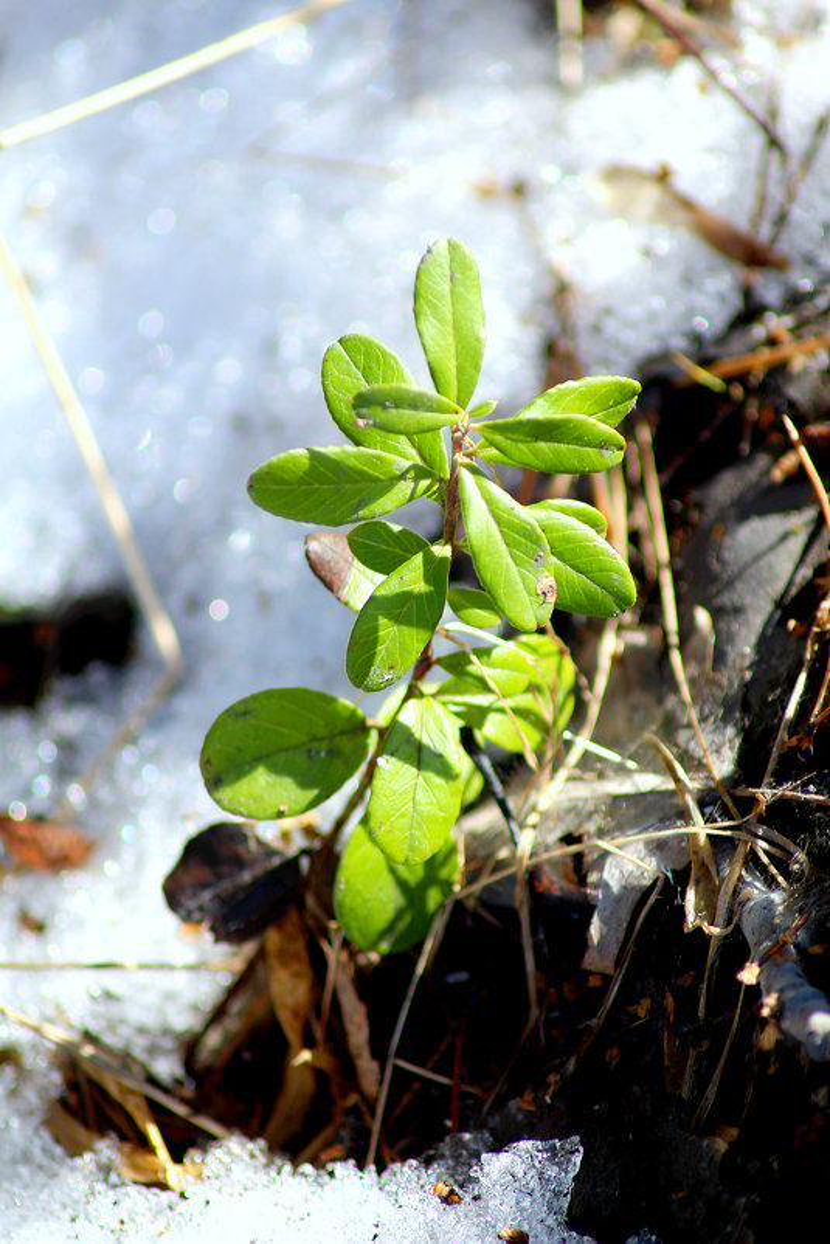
Q1. Estimate the camera's range to the seedling at pixel (419, 593). In millimeters, please. Just the number.
A1. 125

Q2. Give me the width of the green leaf at pixel (337, 484), please. In millimeters, please. Just the number.
A2. 8

Q3. I'm curious how wide the seedling at pixel (419, 593) is. In millimeters, please. Just the number.
A3. 41

Q4. Please give distance of the dry grass blade at pixel (401, 1026) from the dead leaf at pixel (290, 1022). In millimeters, please. Just the number.
A4. 16

Q5. which one is more distant the green leaf at pixel (337, 484) or the dry grass blade at pixel (401, 1026)
A5. dry grass blade

Q6. Which is of larger size, the green leaf at pixel (337, 484) or the seedling at pixel (419, 593)?
A6. seedling

